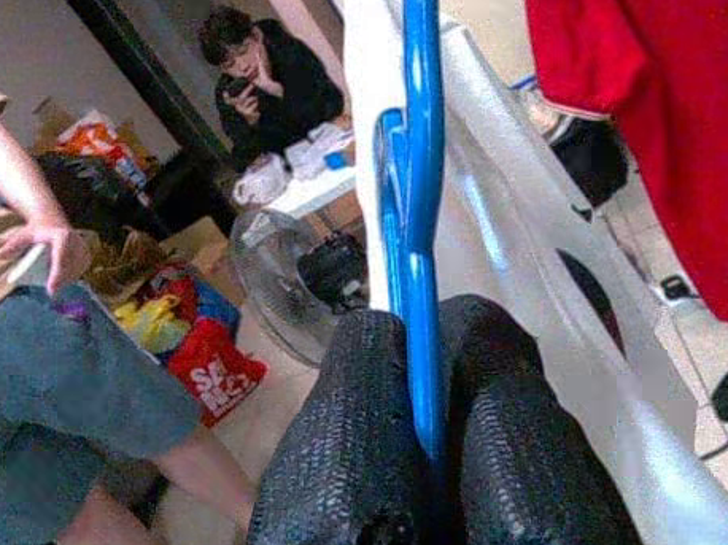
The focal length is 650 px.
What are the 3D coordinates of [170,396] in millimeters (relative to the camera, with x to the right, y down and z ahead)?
(-325, 208, 1079)

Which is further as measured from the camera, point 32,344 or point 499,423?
point 32,344

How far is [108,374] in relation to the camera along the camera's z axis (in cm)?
100.4

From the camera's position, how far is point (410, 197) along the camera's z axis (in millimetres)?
81

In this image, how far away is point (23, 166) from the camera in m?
1.024

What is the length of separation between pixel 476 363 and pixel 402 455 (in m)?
0.018

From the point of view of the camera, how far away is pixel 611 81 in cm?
77.9

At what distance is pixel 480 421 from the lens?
67 mm

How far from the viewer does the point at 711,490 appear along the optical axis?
0.451 feet

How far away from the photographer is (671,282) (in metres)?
1.099

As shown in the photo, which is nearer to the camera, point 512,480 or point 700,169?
point 512,480

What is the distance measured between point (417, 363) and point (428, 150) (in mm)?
27

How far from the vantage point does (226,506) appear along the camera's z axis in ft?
4.076

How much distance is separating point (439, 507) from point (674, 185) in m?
0.898

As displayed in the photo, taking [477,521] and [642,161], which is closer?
[477,521]

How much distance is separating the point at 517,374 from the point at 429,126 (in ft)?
0.106

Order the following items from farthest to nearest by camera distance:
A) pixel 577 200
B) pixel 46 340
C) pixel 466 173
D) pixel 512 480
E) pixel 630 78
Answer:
pixel 46 340 → pixel 630 78 → pixel 577 200 → pixel 466 173 → pixel 512 480

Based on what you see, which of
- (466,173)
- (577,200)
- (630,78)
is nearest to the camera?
(466,173)

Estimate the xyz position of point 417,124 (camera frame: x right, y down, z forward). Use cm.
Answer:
(0.7, -1.9, 8.1)

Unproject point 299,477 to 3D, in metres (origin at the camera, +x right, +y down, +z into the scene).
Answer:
(-0.006, 0.020, 0.062)

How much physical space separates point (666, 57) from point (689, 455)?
760 millimetres

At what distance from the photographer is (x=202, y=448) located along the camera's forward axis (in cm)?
117.9
